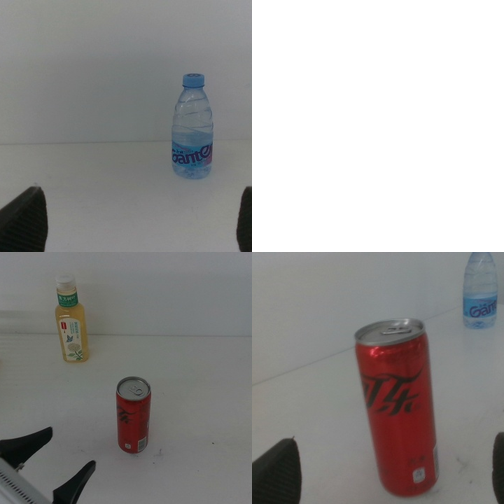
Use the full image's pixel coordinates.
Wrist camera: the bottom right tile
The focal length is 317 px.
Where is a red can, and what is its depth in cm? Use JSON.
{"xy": [399, 406], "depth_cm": 23.3}
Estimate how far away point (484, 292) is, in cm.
57.9
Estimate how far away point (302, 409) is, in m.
0.457
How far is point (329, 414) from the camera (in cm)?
43.4
